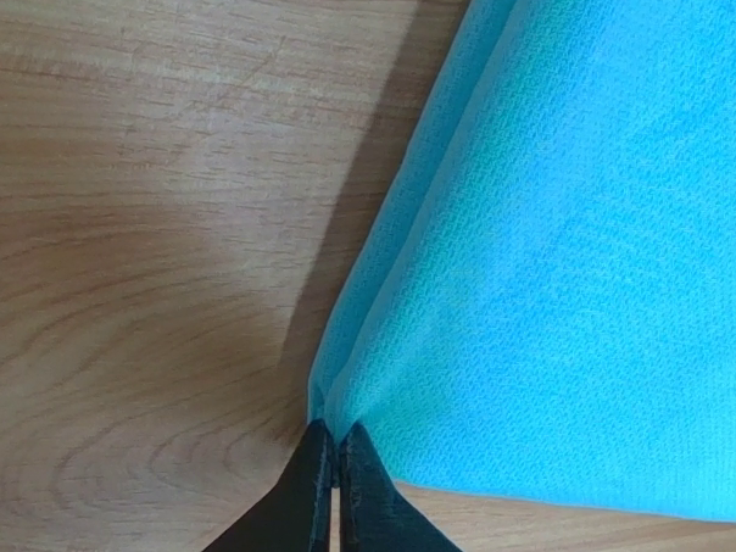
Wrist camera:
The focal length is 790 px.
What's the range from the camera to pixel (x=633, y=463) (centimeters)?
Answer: 18.0 centimeters.
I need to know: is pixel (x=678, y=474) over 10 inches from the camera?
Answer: No.
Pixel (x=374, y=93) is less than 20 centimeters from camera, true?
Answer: Yes.
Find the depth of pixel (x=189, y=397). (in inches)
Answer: 5.2 inches.
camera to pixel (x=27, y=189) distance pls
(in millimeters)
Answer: 107 millimeters.
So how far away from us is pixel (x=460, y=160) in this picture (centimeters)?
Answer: 13.1 centimeters.
